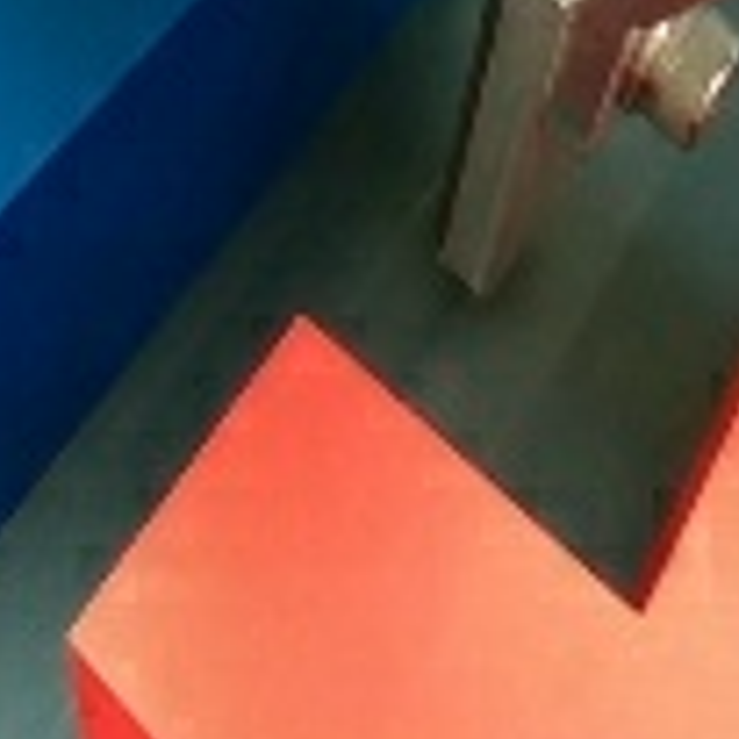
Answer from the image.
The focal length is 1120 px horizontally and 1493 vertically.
### How much farther off is the spot at (512, 82) than the spot at (469, 670) (mm)?
Around 32 millimeters deeper.

### If you measured straight from the spot at (512, 82) to the spot at (469, 670) with a ruler, what would you get (mm)?
It's about 52 millimeters.

### How far into the scene is the spot at (505, 591), counting from the camera (mm)?
Somewhere near 92 millimeters.

### Work out which of the spot at (376, 190) and the spot at (175, 168) is closer to the camera.
The spot at (175, 168) is closer to the camera.

### Where along the depth axis is the spot at (713, 419), counting from the camera (mm)?
It's roughly 130 millimeters from the lens.

### How far does the camera sit from the spot at (706, 355) (mm)?
Somewhere near 143 millimeters.

### Next, the distance between the spot at (713, 419) and the spot at (505, 591). Report lengths in mm.
Roughly 47 millimeters.

